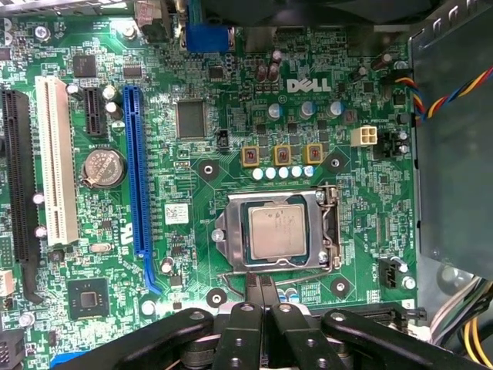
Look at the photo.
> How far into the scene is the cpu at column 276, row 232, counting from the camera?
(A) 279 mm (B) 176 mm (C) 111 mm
B
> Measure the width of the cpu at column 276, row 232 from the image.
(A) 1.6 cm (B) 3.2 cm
B
